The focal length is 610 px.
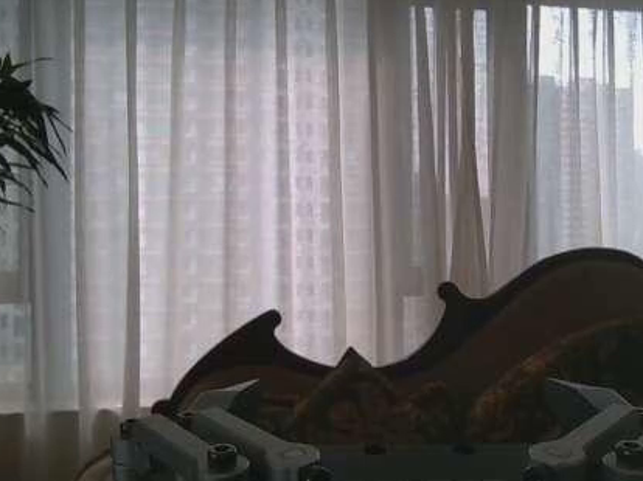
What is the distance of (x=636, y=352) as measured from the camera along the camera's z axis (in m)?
1.634

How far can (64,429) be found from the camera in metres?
2.397

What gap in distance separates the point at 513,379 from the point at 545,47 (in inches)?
63.40

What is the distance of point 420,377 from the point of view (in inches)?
72.09

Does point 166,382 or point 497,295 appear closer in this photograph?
point 497,295

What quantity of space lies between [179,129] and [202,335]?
2.666 ft

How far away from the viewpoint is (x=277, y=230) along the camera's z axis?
2.466m

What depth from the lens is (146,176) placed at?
7.982 feet

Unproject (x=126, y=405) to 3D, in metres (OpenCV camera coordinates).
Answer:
(-0.738, 0.630, 2.380)

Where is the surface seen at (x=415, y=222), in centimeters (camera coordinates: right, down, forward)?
(39.0, -7.5, 250.4)

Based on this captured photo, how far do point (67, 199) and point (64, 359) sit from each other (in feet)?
2.005

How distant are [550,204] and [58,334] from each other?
2063mm

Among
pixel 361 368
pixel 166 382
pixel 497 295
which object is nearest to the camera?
pixel 361 368

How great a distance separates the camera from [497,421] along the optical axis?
1.586m

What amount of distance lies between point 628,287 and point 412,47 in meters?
1.308

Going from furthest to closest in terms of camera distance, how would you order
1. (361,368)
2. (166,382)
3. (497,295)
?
(166,382)
(497,295)
(361,368)

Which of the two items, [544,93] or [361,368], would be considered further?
[544,93]

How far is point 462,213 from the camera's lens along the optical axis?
251.3 cm

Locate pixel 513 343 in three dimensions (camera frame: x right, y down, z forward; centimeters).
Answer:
(59.1, 31.7, 183.2)

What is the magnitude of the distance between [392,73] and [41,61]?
4.464ft

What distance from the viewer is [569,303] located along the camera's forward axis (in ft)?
6.077

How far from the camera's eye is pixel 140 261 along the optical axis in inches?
95.36

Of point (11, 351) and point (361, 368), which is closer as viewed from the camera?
point (361, 368)
